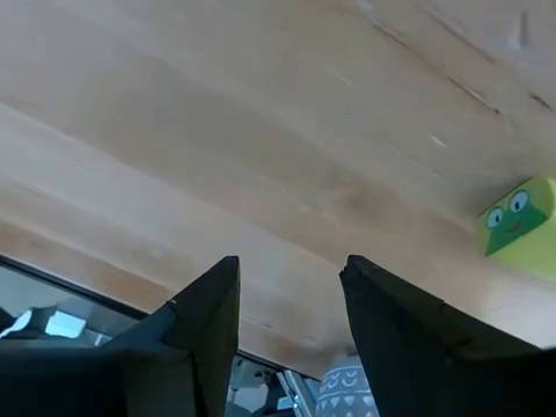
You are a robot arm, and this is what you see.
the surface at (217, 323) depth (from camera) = 0.07 meters
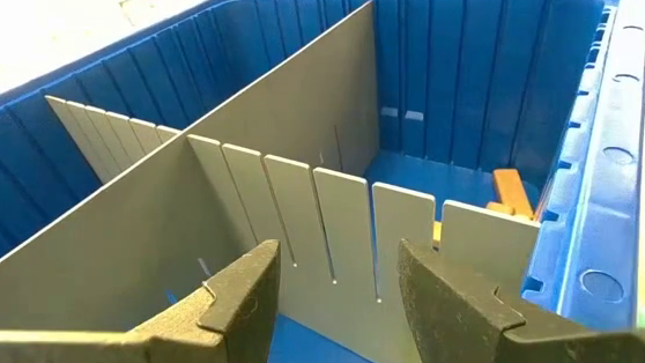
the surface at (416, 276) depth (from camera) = 0.09 meters
